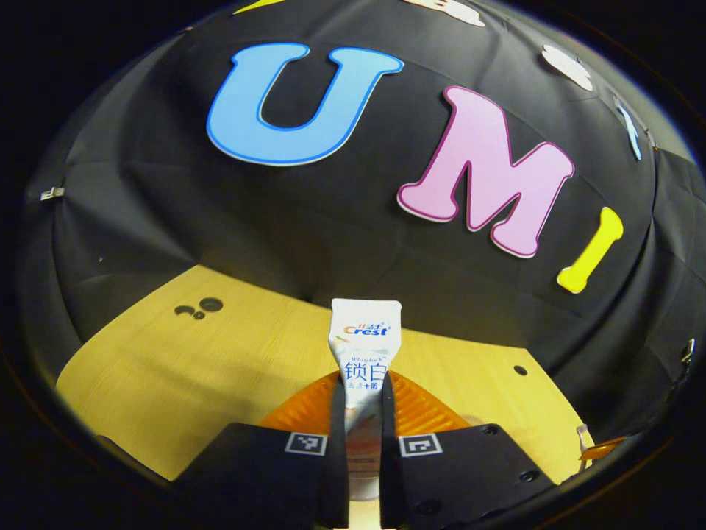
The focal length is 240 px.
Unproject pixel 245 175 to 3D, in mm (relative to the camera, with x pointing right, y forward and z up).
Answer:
(-199, 370, 185)

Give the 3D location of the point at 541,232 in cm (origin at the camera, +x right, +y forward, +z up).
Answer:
(41.2, 39.1, 8.4)

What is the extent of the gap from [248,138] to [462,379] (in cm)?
69.2

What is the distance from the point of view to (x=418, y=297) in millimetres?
506

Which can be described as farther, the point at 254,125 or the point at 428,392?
the point at 254,125

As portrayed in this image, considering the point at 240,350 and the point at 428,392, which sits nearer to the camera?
the point at 428,392

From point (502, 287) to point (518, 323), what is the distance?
0.190m

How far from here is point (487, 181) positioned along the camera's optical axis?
35.4 cm

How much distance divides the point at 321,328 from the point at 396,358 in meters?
0.178

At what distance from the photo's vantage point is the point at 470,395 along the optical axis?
1.250 feet

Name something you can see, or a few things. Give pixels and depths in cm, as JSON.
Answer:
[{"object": "desk", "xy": [191, 368], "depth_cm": 27.6}]

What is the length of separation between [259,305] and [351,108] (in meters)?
0.484

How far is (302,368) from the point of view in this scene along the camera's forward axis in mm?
371

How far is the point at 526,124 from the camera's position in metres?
0.281

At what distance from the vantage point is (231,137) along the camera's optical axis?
315 mm

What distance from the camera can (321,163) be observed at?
358mm

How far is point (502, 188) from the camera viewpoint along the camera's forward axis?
0.356m
